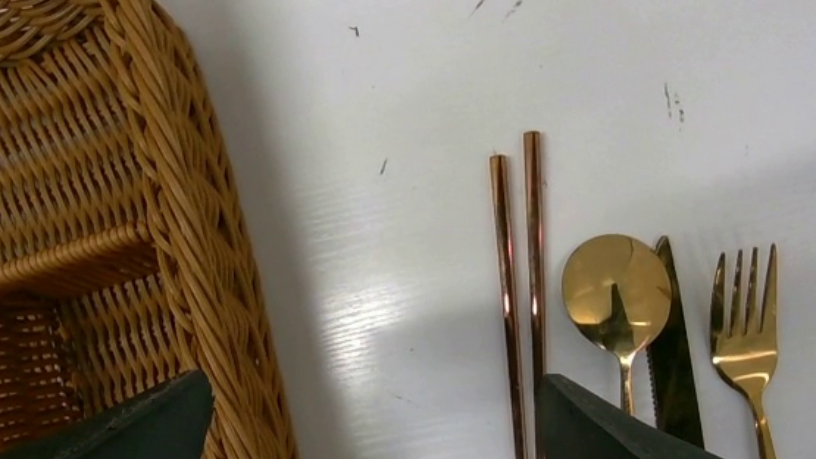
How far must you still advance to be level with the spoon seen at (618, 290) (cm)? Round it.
About 7 centimetres.

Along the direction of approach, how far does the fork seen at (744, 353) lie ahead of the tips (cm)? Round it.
About 5 centimetres.

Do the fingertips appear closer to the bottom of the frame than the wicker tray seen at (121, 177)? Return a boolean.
True.

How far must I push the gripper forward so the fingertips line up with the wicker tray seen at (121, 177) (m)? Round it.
About 0.13 metres.

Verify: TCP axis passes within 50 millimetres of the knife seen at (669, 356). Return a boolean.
False

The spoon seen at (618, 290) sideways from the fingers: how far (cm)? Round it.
9 centimetres right.

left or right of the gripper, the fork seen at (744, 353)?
Right.

